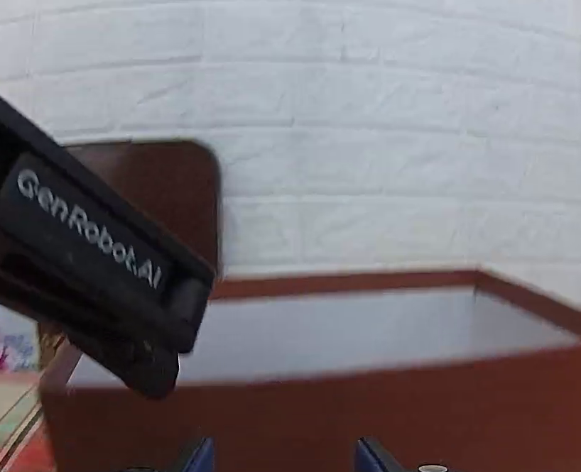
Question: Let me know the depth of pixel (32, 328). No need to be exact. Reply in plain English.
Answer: Measured from the camera, pixel (32, 328) is 20in away.

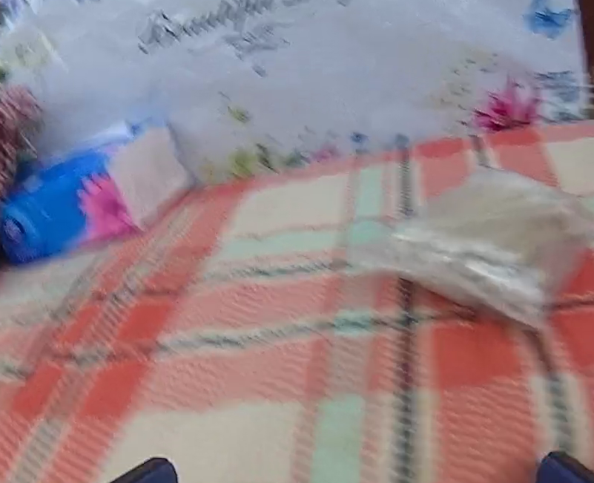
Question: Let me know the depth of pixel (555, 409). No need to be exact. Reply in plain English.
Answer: Measured from the camera, pixel (555, 409) is 6in away.

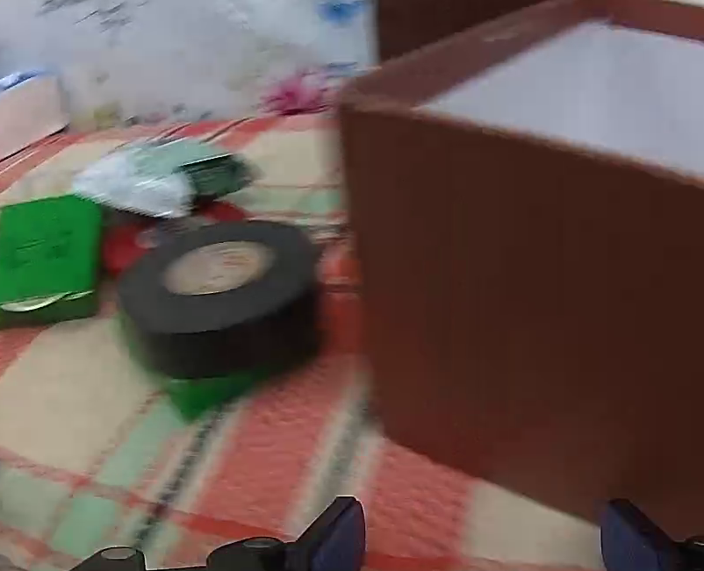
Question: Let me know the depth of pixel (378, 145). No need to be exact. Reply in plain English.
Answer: Measured from the camera, pixel (378, 145) is 5in away.

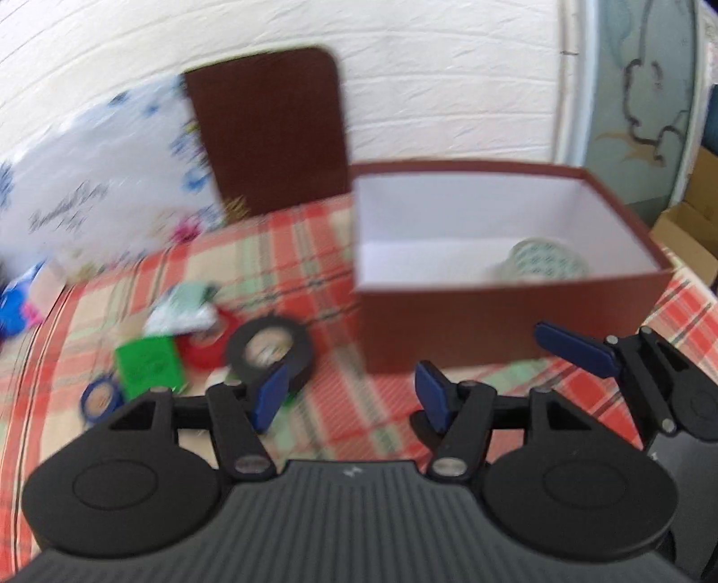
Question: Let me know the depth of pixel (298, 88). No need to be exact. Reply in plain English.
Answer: Measured from the camera, pixel (298, 88) is 15in away.

